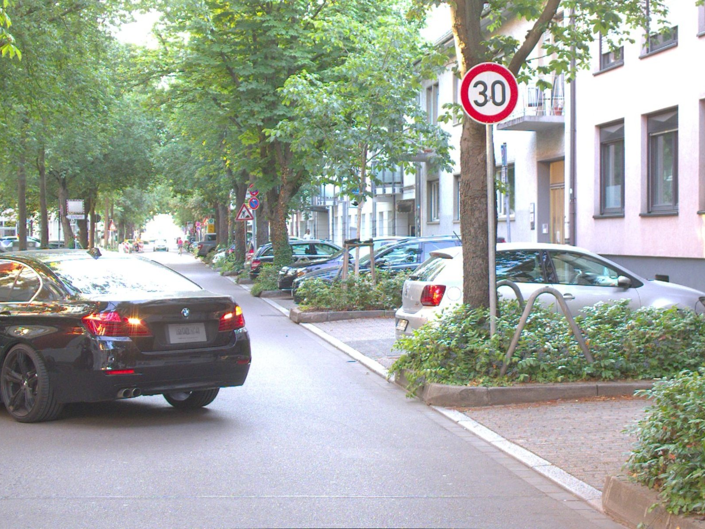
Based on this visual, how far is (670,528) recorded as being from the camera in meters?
7.54

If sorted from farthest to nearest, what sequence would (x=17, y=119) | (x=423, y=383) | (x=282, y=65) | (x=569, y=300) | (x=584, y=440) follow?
1. (x=17, y=119)
2. (x=282, y=65)
3. (x=569, y=300)
4. (x=423, y=383)
5. (x=584, y=440)

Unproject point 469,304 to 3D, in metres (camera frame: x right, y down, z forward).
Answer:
(1.33, 0.45, 17.24)

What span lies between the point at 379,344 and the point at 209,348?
9.64 meters

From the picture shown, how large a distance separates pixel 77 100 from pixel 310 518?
37.9 m

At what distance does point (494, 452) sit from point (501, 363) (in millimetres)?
3240

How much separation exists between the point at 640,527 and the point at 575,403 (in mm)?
5891

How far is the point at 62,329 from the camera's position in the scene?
480 inches

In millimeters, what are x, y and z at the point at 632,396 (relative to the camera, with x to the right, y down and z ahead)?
(2573, 1203, 13908)

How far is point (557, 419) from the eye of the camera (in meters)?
13.0

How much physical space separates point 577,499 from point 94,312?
470 cm

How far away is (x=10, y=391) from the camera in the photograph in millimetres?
12757

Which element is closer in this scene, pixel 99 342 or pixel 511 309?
pixel 99 342

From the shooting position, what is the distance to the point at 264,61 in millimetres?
41799

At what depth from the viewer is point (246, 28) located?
1681 inches

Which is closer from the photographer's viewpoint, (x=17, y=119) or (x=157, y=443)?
(x=157, y=443)

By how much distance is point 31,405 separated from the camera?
12.6 metres

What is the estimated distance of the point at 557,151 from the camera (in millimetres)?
36857

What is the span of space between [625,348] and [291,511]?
22.0 ft

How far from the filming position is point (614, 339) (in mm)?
14741

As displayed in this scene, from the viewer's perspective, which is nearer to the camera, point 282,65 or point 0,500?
point 0,500

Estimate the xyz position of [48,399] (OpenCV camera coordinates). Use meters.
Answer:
(-2.49, 1.09, 12.36)

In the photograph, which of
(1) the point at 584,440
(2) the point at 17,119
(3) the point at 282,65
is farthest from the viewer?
(2) the point at 17,119
